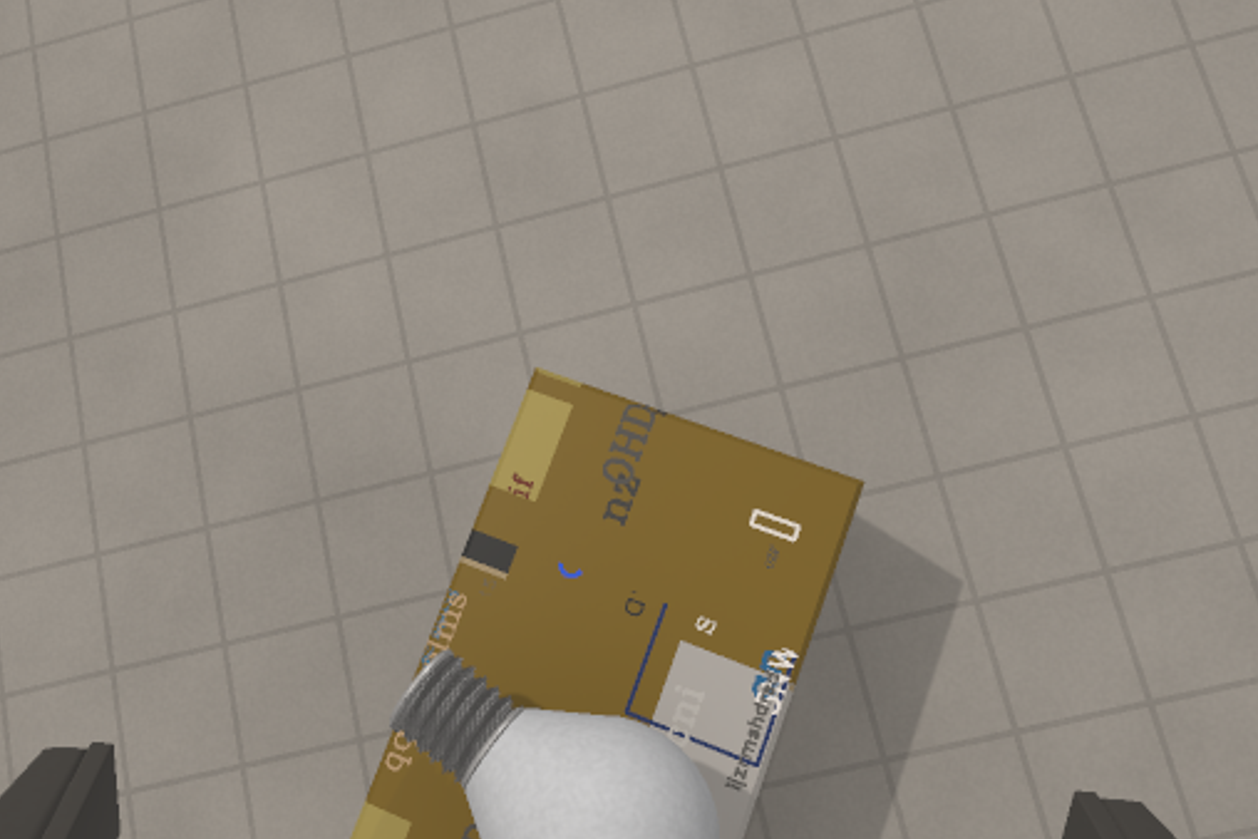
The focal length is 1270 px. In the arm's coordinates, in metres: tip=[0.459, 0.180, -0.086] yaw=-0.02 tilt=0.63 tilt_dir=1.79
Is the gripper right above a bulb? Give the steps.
Bulb: at (571, 812)
Spot straight below the gripper: (605, 796)
Gap right in the picture ≈ -0.004 m
Gap up in the picture ≈ -0.001 m
Picture right, in the arm's axes = (cos(yaw), sin(yaw)) = (cos(-0.02), sin(-0.02)) = (1.000, -0.020)
Picture up, in the arm's axes = (-sin(yaw), cos(yaw)) = (0.020, 1.000)
Move = gap right × picture right + gap up × picture up = -0.004 × (1.000, -0.020) + (-0.001) × (0.020, 1.000) = (-0.004, -0.001) m
Target = tip + move = (0.459, 0.180) + (-0.004, -0.001) = (0.455, 0.179) m
Length of the move = √((-0.004)² + (-0.001)²) = 0.004 m
Lined up (within 0.02 m)? 0.004 < 0.02, so yes
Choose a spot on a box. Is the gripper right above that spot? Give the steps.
Box: at (616, 619)
Spot straight below the gripper: (605, 796)
Gap right in the picture ≈ -0.001 m
Gap up in the picture ≈ 0.020 m
Picture right, in the arm's axes = (cos(yaw), sin(yaw)) = (cos(-0.02), sin(-0.02)) = (1.000, -0.020)
Picture up, in the arm's axes = (-sin(yaw), cos(yaw)) = (0.020, 1.000)
Move = gap right × picture right + gap up × picture up = -0.001 × (1.000, -0.020) + 0.020 × (0.020, 1.000) = (-0.001, 0.020) m
Target = tip + move = (0.459, 0.180) + (-0.001, 0.020) = (0.458, 0.200) m
Length of the move = √((-0.001)² + 0.020²) = 0.02002 m
Lined up (within 0.02 m)? 0.02002 ≥ 0.02, so no
